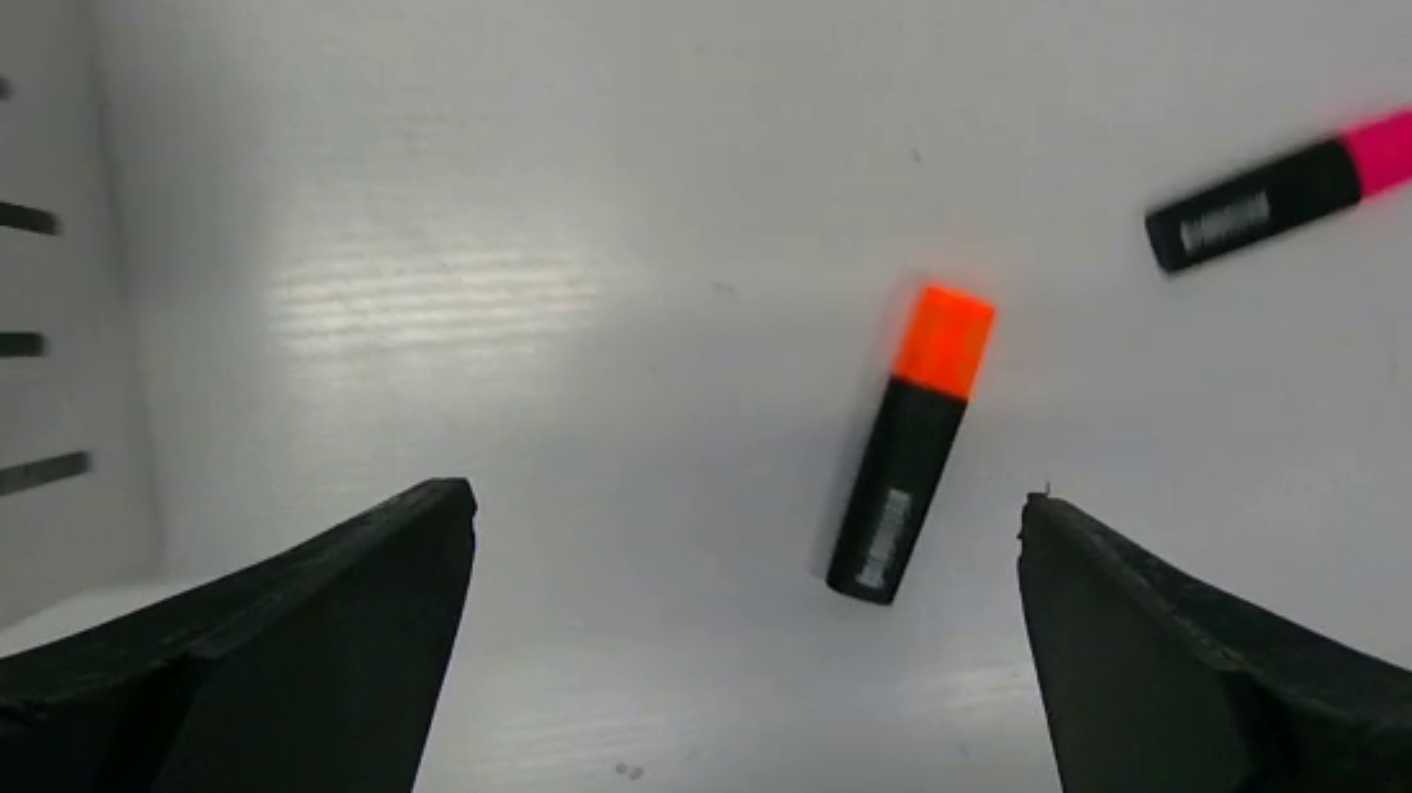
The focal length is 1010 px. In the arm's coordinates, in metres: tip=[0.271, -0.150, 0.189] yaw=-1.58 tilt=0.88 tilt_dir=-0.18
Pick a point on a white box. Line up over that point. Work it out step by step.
White box: at (37, 288)
Going straight down, the gripper lands at: (653, 439)
Error right in the image ~ -0.156 m
Error up in the image ~ 0.042 m
Image right, in the arm's axes = (cos(yaw), sin(yaw)) = (cos(-1.58), sin(-1.58)) = (-0.009, -1.000)
Image up, in the arm's axes = (-sin(yaw), cos(yaw)) = (1.000, -0.009)
Move = error right * image right + error up * image up = -0.156 * (-0.009, -1.000) + 0.042 * (1.000, -0.009) = (0.043, 0.156) m
Goal = tip + move = (0.271, -0.150) + (0.043, 0.156) = (0.314, 0.006) m
Distance to move = sqrt(0.043**2 + 0.156**2) = 0.162 m
Lined up before moving (within 0.02 m)? 0.162 >= 0.02, so no
